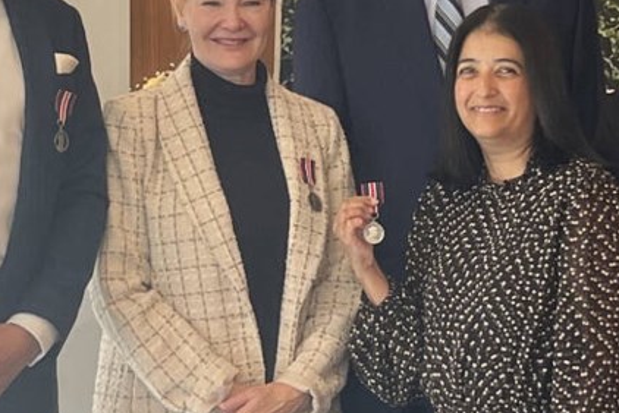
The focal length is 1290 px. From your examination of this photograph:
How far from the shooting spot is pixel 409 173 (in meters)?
2.37

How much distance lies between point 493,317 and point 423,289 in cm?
17

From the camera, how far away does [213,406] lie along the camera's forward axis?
2.08m

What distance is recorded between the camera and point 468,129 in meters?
2.15

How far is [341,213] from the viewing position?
217 centimetres

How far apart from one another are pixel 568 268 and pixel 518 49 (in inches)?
14.5

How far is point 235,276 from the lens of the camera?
2.14 meters

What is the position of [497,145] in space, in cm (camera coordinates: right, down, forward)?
(31, -10, 212)

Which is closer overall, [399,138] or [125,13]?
[399,138]

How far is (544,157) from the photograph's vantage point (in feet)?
6.91

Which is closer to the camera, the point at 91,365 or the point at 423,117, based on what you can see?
the point at 423,117

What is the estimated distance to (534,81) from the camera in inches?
82.0

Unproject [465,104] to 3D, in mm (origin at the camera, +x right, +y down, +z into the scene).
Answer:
(256, -167, 2111)

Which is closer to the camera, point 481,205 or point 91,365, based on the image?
point 481,205

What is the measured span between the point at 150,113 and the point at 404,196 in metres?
0.49

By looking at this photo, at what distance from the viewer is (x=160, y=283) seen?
2.17 m

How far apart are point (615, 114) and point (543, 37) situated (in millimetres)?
326

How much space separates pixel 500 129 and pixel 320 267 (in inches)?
15.7

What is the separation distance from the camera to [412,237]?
222 cm

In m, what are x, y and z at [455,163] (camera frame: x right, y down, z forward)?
(0.25, -0.07, 2.17)

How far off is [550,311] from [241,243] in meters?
0.52
